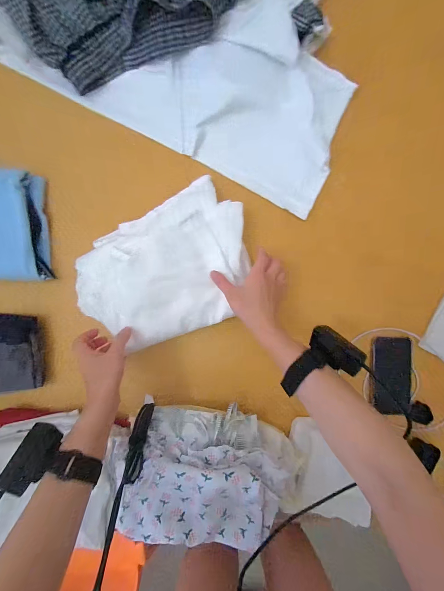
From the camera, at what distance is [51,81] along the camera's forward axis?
474 millimetres

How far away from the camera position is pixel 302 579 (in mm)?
443

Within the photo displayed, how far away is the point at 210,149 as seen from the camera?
0.488 m

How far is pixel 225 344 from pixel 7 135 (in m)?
0.902

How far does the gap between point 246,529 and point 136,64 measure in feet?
2.632

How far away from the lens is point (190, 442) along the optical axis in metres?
0.412

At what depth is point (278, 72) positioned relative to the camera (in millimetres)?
452

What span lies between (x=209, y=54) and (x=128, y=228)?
12.42 inches

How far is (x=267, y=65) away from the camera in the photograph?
45.1 centimetres

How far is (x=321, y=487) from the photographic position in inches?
17.40

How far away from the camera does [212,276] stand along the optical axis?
422 mm

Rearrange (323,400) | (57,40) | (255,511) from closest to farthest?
(323,400)
(255,511)
(57,40)

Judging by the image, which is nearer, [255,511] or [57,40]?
[255,511]

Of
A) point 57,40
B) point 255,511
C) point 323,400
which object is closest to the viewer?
point 323,400

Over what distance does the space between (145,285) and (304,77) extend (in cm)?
43.0

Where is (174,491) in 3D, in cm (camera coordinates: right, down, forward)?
(-7.3, 30.2, 39.0)

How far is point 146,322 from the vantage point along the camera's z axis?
0.420 metres

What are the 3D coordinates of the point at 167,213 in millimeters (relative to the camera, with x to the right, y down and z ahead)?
(-91, -135, 443)

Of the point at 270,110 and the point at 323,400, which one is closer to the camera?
the point at 323,400

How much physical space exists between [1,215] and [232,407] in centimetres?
71.3

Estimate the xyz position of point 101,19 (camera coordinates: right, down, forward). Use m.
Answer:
(-0.194, -0.443, 0.444)

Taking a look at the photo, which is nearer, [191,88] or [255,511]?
[255,511]

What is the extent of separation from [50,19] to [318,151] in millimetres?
475
